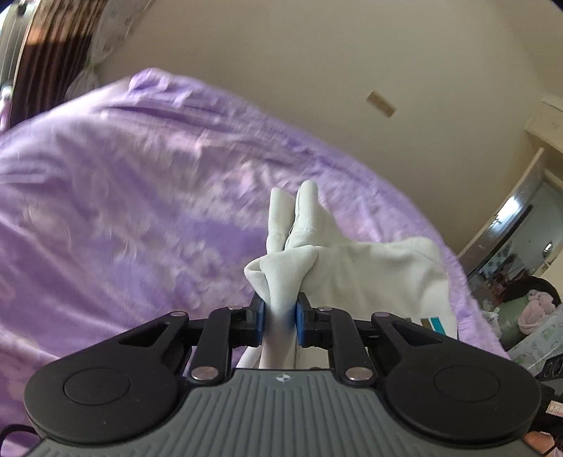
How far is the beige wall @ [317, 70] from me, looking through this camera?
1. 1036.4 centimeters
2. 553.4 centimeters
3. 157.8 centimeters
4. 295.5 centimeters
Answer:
3.
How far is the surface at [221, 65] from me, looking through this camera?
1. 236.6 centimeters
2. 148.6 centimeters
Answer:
2.
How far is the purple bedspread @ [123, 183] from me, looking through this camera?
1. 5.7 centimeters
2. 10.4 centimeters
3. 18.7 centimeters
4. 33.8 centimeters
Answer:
4.
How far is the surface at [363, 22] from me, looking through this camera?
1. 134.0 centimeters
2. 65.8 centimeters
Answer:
1.
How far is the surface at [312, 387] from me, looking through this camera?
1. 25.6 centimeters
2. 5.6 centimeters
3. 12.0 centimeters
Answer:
2.
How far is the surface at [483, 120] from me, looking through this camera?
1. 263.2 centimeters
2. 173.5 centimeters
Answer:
2.
